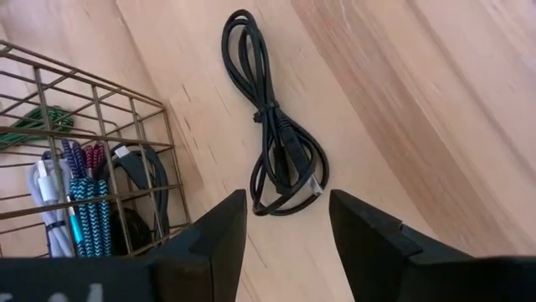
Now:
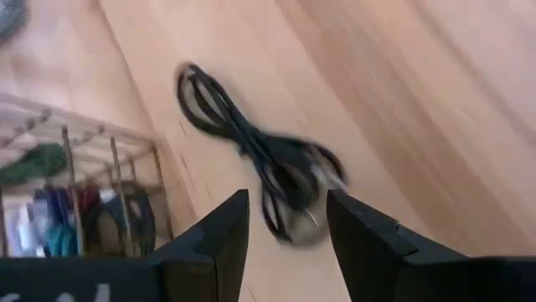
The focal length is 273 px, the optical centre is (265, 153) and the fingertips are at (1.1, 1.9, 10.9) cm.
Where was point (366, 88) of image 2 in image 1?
[360, 70]
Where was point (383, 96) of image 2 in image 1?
[375, 79]
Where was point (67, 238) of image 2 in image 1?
[90, 188]
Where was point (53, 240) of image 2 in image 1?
[78, 189]
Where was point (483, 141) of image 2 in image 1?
[457, 124]
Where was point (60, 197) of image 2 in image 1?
[78, 152]
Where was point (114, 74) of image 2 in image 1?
[115, 36]
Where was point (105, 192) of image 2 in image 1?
[119, 149]
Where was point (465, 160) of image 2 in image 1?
[441, 140]
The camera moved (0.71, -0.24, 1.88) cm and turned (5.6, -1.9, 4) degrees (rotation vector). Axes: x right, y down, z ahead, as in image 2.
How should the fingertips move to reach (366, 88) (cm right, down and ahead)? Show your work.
In image 1: (360, 70)
Lens distortion: small
Without the rotation = (360, 70) rotated by (-5.6, 1.9, -4) degrees = (363, 91)
Shift in x = 363 - 366 = -3 px, too small to triangulate
Depth ≈ 13.3 cm
Right of the camera = (x - centre x) · depth / focal length = (366 - 265) · 13.3 / 273 = 4.9 cm
Down from the camera = (y - centre y) · depth / focal length = (88 - 153) · 13.3 / 273 = -3.2 cm
Offset = (right, down, depth) - fingertips = (4.9, -3.2, 13.3) - (1.1, 1.9, 10.9) = (3.8, -5.1, 2.4) cm
Would closing now pinch that exact spot? no
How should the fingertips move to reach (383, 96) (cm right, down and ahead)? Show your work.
In image 1: (375, 79)
Lens distortion: small
Without the rotation = (375, 79) rotated by (-5.6, 1.9, -4) degrees = (379, 99)
Shift in x = 379 - 383 = -4 px, too small to triangulate
Depth ≈ 13.0 cm
Right of the camera = (x - centre x) · depth / focal length = (383 - 265) · 13.0 / 273 = 5.6 cm
Down from the camera = (y - centre y) · depth / focal length = (96 - 153) · 13.0 / 273 = -2.7 cm
Offset = (right, down, depth) - fingertips = (5.6, -2.7, 13.0) - (1.1, 1.9, 10.9) = (4.5, -4.6, 2.1) cm
Would closing now pinch that exact spot? no
